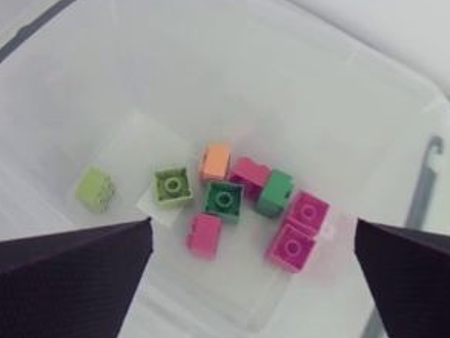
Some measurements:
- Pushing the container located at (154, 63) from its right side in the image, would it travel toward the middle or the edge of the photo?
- The edge.
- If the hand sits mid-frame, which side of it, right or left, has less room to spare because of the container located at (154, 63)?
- Left.
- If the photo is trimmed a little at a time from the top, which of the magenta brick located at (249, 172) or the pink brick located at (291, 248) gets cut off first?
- The magenta brick.
